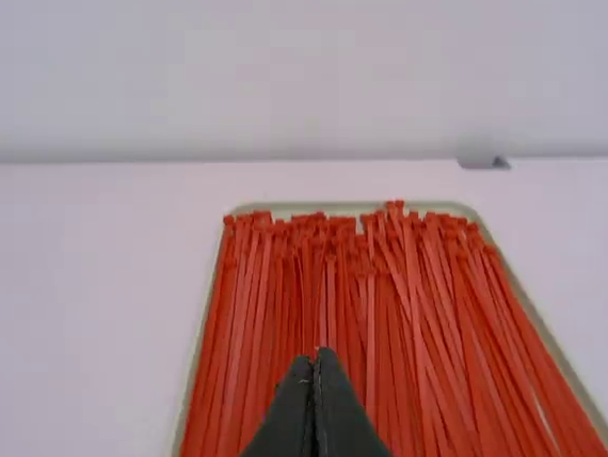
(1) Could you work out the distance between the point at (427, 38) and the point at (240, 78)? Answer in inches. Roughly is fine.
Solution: 9
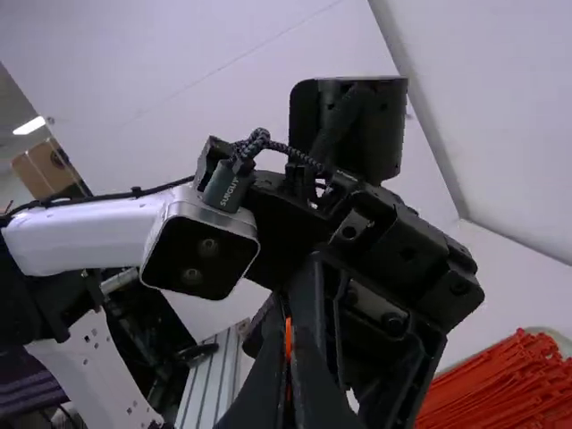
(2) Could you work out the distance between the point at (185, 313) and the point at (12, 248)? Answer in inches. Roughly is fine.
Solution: 26
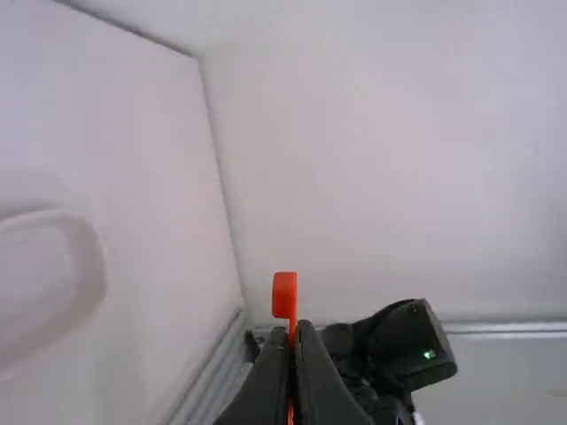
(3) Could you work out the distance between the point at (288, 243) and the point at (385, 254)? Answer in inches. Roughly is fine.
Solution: 10
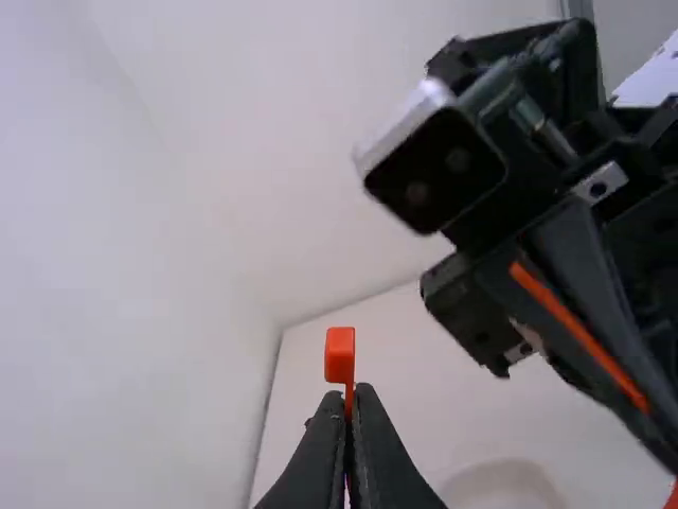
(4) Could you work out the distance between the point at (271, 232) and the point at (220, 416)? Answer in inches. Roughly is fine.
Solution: 16
